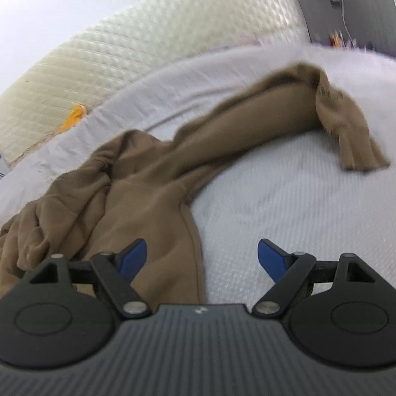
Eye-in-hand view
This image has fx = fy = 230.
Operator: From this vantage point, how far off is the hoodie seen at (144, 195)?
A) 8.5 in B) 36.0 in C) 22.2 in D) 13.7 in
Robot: D
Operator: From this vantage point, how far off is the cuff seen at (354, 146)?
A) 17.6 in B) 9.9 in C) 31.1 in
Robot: B
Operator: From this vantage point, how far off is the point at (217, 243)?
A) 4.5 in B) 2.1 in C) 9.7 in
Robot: C
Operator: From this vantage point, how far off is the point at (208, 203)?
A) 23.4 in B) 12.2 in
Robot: B
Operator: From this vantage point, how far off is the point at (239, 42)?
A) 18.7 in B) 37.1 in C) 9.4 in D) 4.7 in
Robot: B
